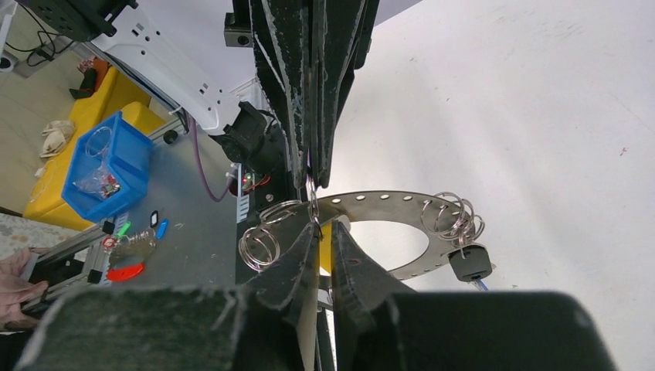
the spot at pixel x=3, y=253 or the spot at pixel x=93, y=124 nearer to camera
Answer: The spot at pixel x=3, y=253.
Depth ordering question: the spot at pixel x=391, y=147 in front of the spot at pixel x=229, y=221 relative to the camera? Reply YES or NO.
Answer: YES.
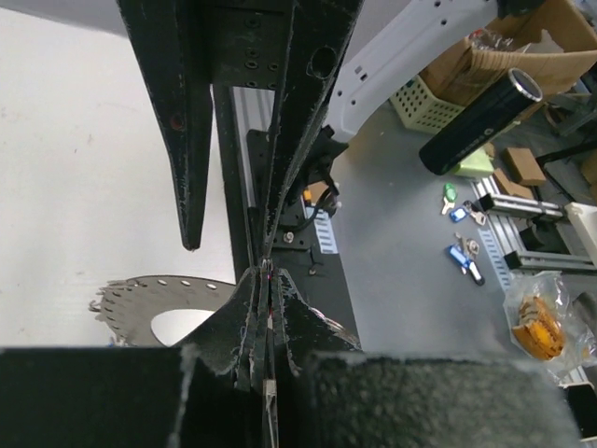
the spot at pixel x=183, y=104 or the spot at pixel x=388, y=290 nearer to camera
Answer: The spot at pixel x=183, y=104.
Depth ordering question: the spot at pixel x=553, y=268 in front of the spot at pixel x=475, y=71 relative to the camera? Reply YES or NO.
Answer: NO.
